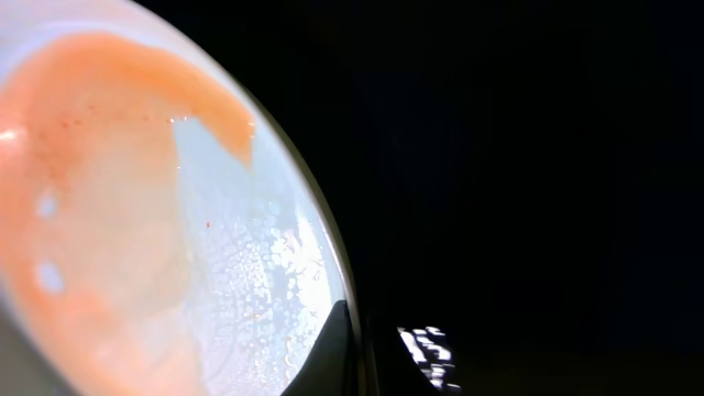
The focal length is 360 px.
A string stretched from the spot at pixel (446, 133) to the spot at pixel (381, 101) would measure 1.8 cm.
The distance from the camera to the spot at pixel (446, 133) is 8.5 cm.
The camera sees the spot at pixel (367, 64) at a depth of 8.6 cm.
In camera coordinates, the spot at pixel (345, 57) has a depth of 8.8 cm.
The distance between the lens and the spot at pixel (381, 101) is 8.8 cm.
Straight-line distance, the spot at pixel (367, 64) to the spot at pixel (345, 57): 0.6 cm.
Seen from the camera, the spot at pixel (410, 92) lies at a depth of 8.5 cm.
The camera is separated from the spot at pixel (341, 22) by 8.6 cm.
